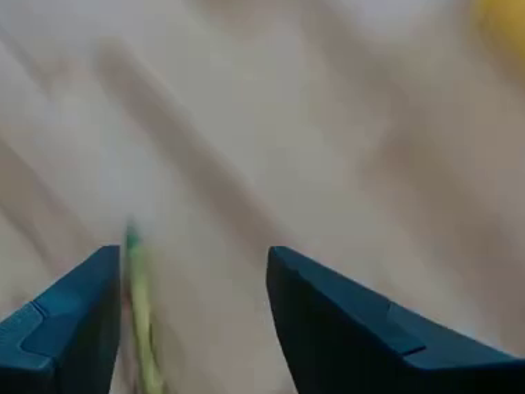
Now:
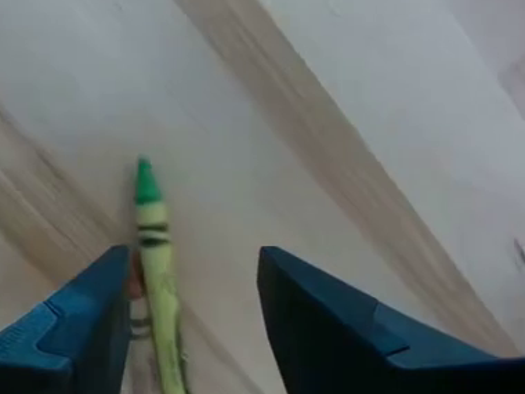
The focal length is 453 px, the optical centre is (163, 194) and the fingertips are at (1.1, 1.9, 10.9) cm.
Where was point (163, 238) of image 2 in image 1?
[143, 268]
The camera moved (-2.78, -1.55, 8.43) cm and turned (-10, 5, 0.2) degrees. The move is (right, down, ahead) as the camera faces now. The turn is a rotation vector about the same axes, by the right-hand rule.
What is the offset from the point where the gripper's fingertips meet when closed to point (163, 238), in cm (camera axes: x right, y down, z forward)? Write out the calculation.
Match in image 1: (143, 268)
Lens distortion: small
With the camera's turn undone = (143, 268) rotated by (10, -5, -0.2) degrees = (104, 189)
Disparity in x = 104 - 163 = -59 px
Pixels from centre = 104 - 163 = -59 px
Depth = (focal length * move right - pixels from centre * move ahead) / disparity = (453 * (-2.78) - (-59) * 8.43) / (-59) = (-1259.34 - (-497.37)) / (-59) = -761.97 / (-59) = 12.9 cm
Right of the camera = (x - centre x) * depth / focal length = (163 - 163) * 12.9 / 453 = 0.0 cm
Down from the camera = (y - centre y) * depth / focal length = (238 - 194) * 12.9 / 453 = 1.3 cm
From the fingertips = (right, down, depth) - fingertips = (0.0, 1.3, 12.9) - (1.1, 1.9, 10.9) = (-1.1, -0.6, 2.0) cm
Would closing now pinch that exact spot? no
